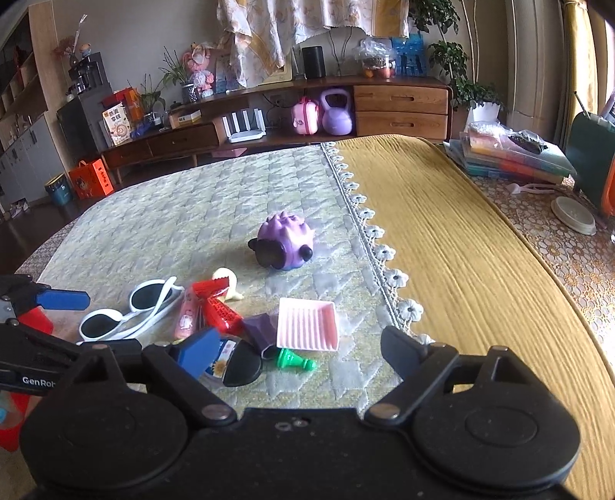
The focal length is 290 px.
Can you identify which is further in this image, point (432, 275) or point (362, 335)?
point (432, 275)

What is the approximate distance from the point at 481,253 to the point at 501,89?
1.583 meters

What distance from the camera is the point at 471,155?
1.178ft

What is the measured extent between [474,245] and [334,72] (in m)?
1.692

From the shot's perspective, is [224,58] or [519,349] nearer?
[519,349]

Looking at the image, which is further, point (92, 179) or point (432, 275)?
point (92, 179)

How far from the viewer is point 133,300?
0.219 m

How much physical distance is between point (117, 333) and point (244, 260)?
149 millimetres

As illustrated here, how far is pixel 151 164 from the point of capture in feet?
6.770

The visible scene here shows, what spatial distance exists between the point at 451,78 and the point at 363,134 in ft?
2.054

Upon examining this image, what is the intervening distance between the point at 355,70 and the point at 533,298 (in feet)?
5.700

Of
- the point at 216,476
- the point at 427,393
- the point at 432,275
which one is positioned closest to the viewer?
the point at 216,476

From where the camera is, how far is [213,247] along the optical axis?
310mm

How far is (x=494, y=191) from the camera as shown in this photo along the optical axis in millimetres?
327

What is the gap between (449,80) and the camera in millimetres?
1187

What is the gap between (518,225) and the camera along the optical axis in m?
0.268

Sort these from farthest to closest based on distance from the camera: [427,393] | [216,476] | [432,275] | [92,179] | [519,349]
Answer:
1. [92,179]
2. [432,275]
3. [519,349]
4. [427,393]
5. [216,476]

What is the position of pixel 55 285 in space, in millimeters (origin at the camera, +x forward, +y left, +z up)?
(307, 366, -34)

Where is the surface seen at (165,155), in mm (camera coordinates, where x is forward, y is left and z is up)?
(1744, 955, 747)

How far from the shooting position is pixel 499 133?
0.355 m

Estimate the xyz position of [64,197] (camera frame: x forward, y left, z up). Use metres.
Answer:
(2.054, 2.344, 0.651)

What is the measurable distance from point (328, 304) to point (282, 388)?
0.236 ft

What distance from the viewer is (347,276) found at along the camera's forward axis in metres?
0.248
